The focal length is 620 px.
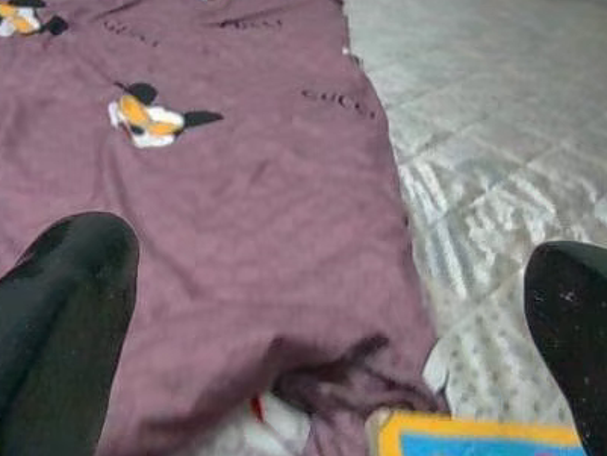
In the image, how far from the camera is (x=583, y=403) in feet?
0.28

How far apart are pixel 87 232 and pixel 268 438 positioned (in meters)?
0.33

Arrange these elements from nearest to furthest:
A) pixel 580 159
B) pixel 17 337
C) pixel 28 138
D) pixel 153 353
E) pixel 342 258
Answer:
pixel 17 337, pixel 153 353, pixel 342 258, pixel 28 138, pixel 580 159

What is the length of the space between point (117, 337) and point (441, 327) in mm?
476

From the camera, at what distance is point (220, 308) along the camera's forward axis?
40.3 centimetres

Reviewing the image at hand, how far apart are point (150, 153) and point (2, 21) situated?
1.273 feet

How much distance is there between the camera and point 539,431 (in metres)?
0.44

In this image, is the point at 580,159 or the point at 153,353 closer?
the point at 153,353

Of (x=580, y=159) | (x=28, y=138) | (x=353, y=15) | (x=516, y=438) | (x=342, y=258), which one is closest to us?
(x=516, y=438)

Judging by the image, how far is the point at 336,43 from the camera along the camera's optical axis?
92.9 centimetres

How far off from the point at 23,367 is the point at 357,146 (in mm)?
667

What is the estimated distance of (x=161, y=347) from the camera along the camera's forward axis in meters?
0.36

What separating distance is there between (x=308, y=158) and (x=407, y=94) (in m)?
0.29

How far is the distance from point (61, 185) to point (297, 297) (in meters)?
0.26

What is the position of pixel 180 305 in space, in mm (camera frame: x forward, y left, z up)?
(478, 96, -60)

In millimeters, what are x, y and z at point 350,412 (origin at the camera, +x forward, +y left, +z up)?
(404, -31, -121)

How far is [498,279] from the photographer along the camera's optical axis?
0.60 m

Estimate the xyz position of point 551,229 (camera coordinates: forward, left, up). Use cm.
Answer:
(68.1, -27.6, -0.2)

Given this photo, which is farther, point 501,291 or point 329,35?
point 329,35

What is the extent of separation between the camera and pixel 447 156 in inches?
30.33

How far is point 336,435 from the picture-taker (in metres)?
0.39

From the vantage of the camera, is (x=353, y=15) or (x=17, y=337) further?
(x=353, y=15)

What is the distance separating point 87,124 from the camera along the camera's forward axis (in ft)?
2.18
